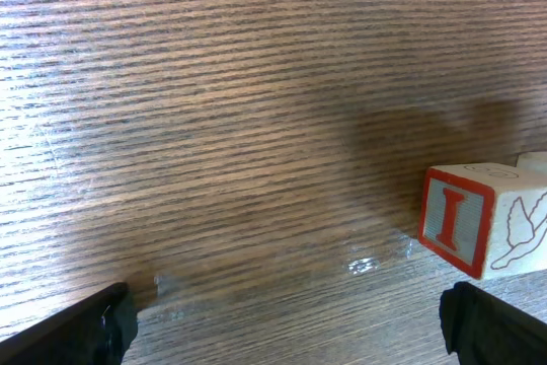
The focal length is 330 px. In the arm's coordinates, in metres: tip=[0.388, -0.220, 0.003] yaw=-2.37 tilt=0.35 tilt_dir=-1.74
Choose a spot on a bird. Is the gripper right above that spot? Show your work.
Bird: pixel (529, 226)
Going straight down, the gripper lands at: (276, 272)
Offset right in the picture ≈ 0.070 m
Offset up in the picture ≈ 0.021 m
Picture right, in the arm's axes = (cos(yaw), sin(yaw)) = (cos(-2.37), sin(-2.37)) = (-0.717, -0.697)
Picture up, in the arm's axes = (-sin(yaw), cos(yaw)) = (0.697, -0.717)
Move = offset right * picture right + offset up * picture up = 0.070 * (-0.717, -0.697) + 0.021 * (0.697, -0.717) = (-0.036, -0.064) m
Goal = tip + move = (0.388, -0.220) + (-0.036, -0.064) = (0.352, -0.284) m
Length of the move = sqrt((-0.036)^2 + (-0.064)^2) = 0.073 m
Lined up (within 0.02 m)? 0.073 >= 0.02, so no
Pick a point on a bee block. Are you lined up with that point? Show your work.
Bee block: pixel (495, 206)
Going straight down, the gripper lands at: (276, 272)
Offset right in the picture ≈ 0.056 m
Offset up in the picture ≈ 0.028 m
Picture right, in the arm's axes = (cos(yaw), sin(yaw)) = (cos(-2.37), sin(-2.37)) = (-0.717, -0.697)
Picture up, in the arm's axes = (-sin(yaw), cos(yaw)) = (0.697, -0.717)
Move = offset right * picture right + offset up * picture up = 0.056 * (-0.717, -0.697) + 0.028 * (0.697, -0.717) = (-0.021, -0.059) m
Goal = tip + move = (0.388, -0.220) + (-0.021, -0.059) = (0.367, -0.279) m
Length of the move = sqrt((-0.021)^2 + (-0.059)^2) = 0.063 m
Lined up (within 0.02 m)? 0.063 >= 0.02, so no
